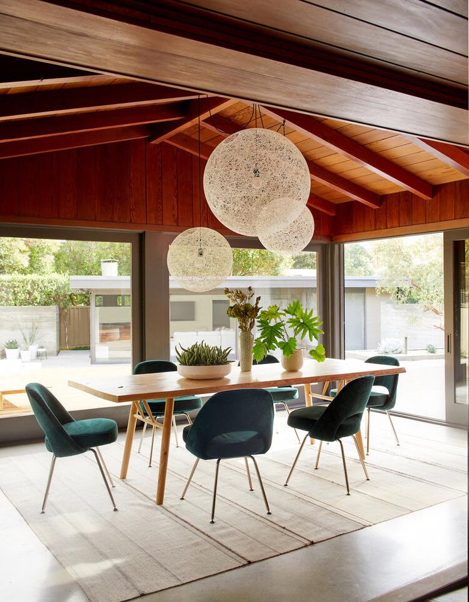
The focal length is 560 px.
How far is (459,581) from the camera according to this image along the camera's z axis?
188cm

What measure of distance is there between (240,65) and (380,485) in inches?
129

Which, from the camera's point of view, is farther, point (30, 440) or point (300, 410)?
point (30, 440)

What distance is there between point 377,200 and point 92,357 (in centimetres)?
375

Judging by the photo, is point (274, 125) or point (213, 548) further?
point (274, 125)

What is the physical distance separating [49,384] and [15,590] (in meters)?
3.13

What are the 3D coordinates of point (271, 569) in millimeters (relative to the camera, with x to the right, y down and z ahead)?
(186, 1354, 2797)

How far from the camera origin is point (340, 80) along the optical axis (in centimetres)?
192

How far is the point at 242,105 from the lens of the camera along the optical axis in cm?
525

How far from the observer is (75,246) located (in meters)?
5.68

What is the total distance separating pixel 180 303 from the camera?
6285mm

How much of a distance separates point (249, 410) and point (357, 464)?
5.53ft

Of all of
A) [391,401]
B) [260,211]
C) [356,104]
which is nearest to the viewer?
[356,104]

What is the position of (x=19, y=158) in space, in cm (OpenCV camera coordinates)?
(-205, -135, 529)

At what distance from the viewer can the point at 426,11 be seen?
166 centimetres

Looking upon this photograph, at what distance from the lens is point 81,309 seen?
5.73m

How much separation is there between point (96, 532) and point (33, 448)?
213 cm

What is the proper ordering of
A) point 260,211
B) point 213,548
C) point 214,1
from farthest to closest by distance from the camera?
1. point 260,211
2. point 213,548
3. point 214,1

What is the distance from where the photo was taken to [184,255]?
4.94 m

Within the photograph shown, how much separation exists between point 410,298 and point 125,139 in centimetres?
362

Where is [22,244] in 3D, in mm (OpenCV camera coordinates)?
(-2051, -550, 5379)

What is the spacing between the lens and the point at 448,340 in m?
5.91

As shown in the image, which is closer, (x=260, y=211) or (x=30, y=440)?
(x=260, y=211)
